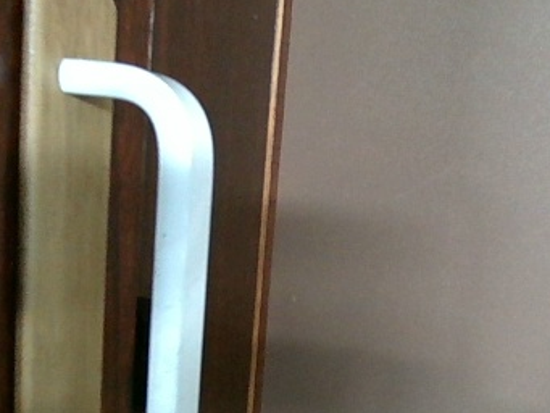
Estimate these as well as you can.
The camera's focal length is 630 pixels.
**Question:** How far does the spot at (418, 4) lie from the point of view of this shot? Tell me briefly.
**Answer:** The spot at (418, 4) is at a depth of 26.6 cm.

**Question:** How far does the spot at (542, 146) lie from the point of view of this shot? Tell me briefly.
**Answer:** The spot at (542, 146) is at a depth of 25.1 cm.

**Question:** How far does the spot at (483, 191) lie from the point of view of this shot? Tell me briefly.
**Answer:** The spot at (483, 191) is at a depth of 26.0 cm.

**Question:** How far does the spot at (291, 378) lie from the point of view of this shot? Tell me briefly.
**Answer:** The spot at (291, 378) is at a depth of 29.6 cm.

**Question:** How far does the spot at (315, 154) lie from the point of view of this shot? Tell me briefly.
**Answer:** The spot at (315, 154) is at a depth of 28.6 cm.

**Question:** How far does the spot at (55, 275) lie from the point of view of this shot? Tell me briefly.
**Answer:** The spot at (55, 275) is at a depth of 14.7 cm.

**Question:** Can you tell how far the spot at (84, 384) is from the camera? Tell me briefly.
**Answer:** Measured from the camera, the spot at (84, 384) is 16.0 cm away.

